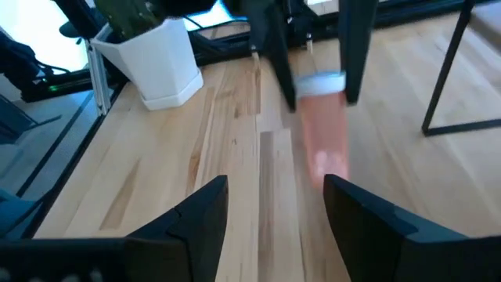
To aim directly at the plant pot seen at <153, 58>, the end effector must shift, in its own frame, up.
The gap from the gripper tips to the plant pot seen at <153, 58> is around 359 millimeters.
